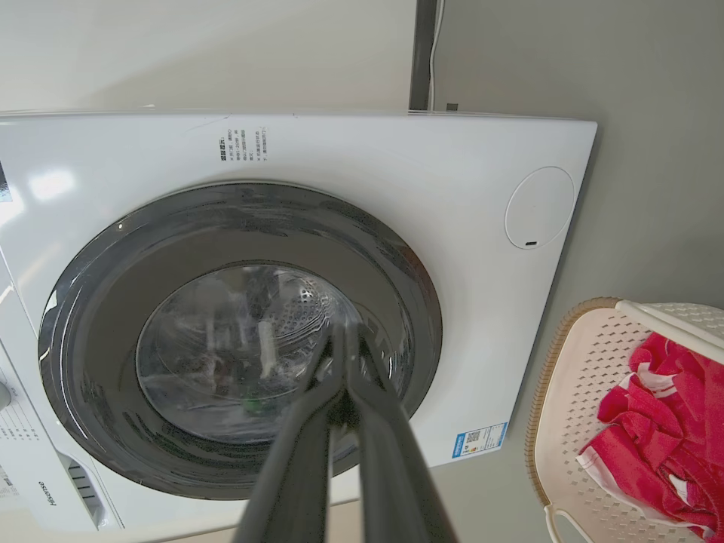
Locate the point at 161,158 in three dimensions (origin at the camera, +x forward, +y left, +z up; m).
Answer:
(0.354, 0.193, 0.108)

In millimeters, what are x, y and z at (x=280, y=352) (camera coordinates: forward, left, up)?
(512, 116, -115)

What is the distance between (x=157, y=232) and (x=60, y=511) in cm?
50.9

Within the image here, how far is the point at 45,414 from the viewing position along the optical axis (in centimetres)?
43.2

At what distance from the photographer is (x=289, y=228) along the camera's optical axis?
1.252 feet

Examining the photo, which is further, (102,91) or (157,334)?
(102,91)

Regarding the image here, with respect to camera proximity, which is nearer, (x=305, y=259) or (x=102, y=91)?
(x=305, y=259)

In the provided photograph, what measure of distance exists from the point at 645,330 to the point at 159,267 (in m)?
0.52

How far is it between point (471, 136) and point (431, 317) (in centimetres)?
21.4

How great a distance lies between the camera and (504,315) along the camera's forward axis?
546mm

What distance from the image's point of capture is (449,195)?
44.8 centimetres

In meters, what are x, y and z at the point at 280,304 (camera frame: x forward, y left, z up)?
(0.483, 0.109, -0.044)

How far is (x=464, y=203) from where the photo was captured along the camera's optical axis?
1.497 feet

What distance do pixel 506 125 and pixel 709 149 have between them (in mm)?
190

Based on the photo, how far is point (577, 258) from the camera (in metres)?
0.54

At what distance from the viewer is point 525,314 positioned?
0.56 meters

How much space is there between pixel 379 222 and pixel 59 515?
654 millimetres

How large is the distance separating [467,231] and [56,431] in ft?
1.95

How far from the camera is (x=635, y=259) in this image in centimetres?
45.1

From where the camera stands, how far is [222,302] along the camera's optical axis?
0.44 metres

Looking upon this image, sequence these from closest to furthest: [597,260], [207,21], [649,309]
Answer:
1. [649,309]
2. [597,260]
3. [207,21]

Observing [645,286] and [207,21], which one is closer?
[645,286]

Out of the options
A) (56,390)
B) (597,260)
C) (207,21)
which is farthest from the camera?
(207,21)
